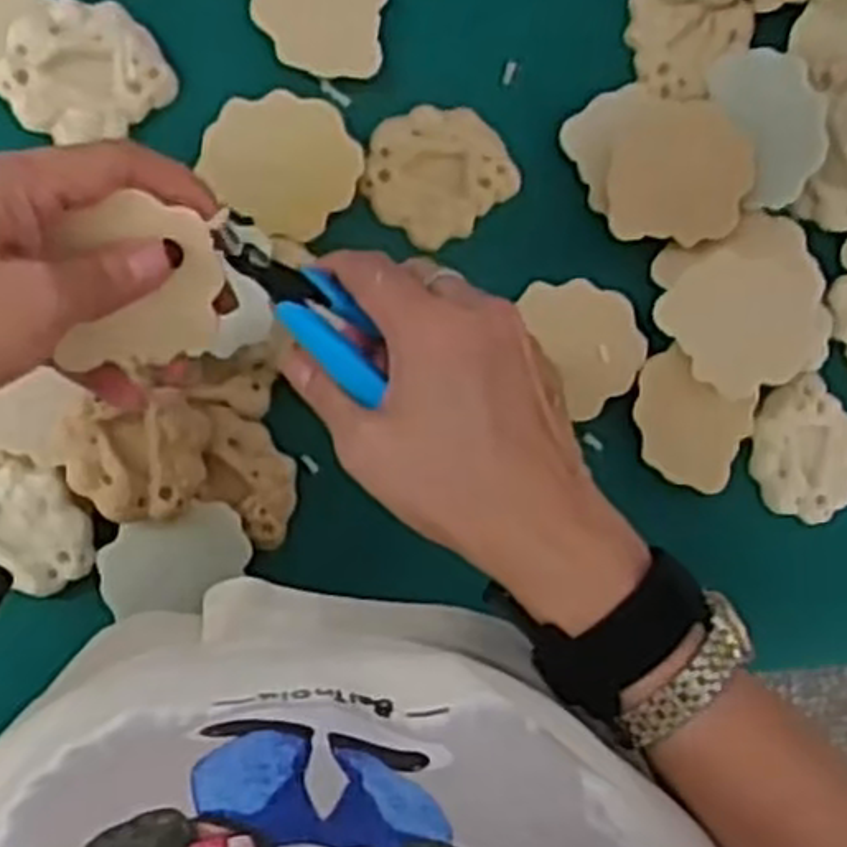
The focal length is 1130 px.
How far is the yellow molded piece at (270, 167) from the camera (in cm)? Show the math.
Endpoints: (220, 111), (350, 204)
Actual span ≈ 6.8 cm
Apparent span = √((350 − 220)² + (204 − 111)²) = 160 px
Distance = focal length × actual span / apparent span = 1130 × 6.8 / 160 = 48.0 cm
